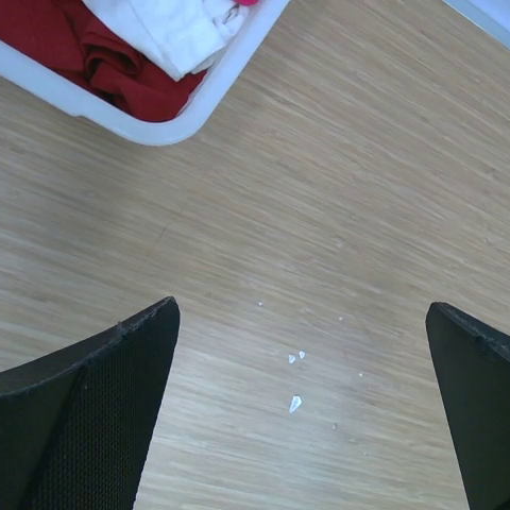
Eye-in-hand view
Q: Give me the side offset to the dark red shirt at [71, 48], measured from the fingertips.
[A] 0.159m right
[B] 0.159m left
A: B
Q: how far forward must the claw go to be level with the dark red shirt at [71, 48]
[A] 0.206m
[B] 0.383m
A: A
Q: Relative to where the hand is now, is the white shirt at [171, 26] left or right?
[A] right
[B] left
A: B
